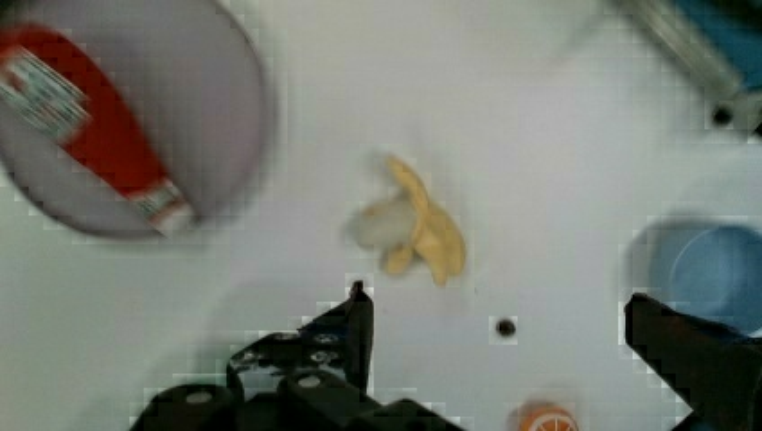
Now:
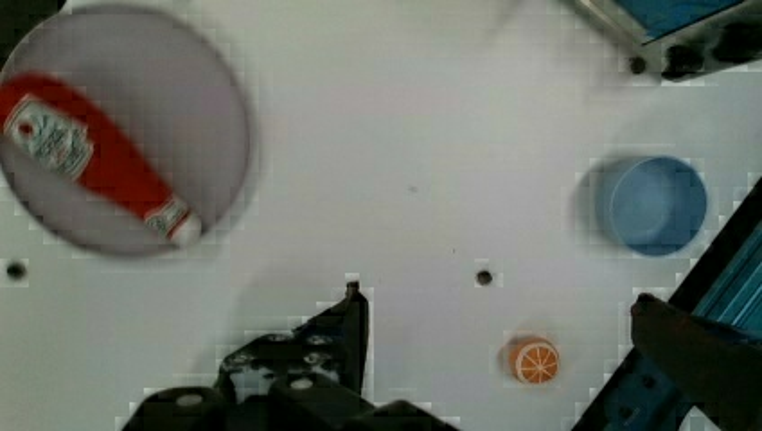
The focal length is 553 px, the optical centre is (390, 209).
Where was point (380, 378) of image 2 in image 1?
hidden
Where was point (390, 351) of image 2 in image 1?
hidden
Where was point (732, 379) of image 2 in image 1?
on the gripper
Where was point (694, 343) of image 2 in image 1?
on the gripper
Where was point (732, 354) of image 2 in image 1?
on the gripper
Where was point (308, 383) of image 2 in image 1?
on the gripper
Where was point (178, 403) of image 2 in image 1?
on the gripper
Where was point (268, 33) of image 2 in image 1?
out of view
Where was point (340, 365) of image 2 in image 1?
on the gripper
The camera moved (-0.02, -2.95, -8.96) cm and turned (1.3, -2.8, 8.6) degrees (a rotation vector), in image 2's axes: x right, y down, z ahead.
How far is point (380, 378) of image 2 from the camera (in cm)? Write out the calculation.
Same point in image 1: hidden, so can't triangulate
Estimated depth ~ 53.2 cm
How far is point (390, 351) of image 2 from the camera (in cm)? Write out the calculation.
Same point in image 1: hidden, so can't triangulate
Estimated depth ~ 53.2 cm
